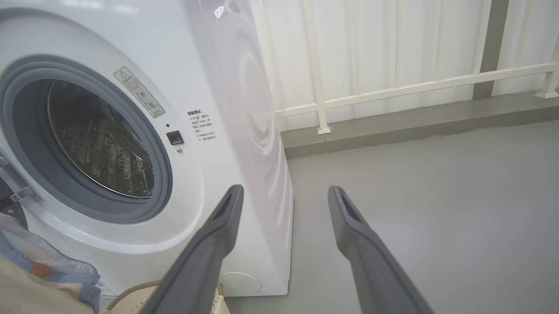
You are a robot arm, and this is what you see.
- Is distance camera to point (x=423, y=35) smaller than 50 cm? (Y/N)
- N
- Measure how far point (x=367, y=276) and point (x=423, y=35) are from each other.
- 140.5 cm
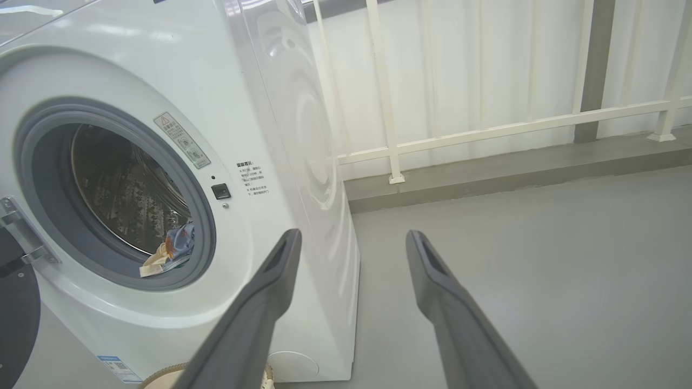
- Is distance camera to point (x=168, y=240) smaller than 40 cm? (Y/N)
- N
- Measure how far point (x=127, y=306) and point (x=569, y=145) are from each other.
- 175.6 cm
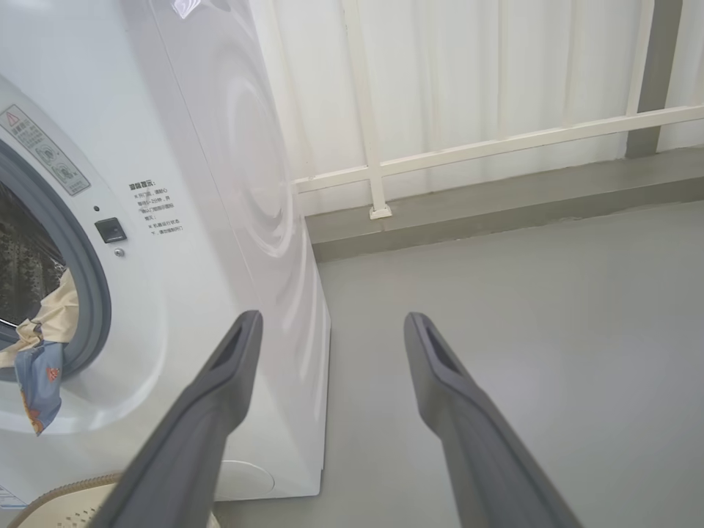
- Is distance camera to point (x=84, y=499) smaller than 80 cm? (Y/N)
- Y
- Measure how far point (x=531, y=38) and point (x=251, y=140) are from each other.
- 106.1 cm
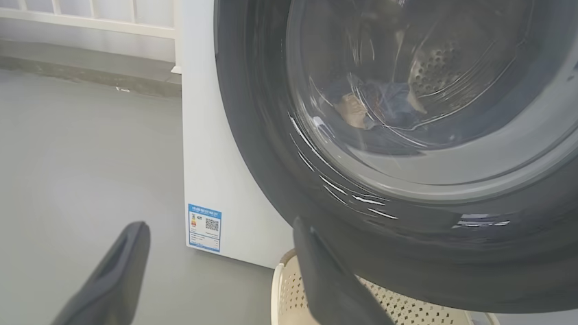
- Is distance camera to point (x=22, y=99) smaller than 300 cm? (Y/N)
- Y
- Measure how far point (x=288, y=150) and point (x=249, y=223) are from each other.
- 18.6 cm
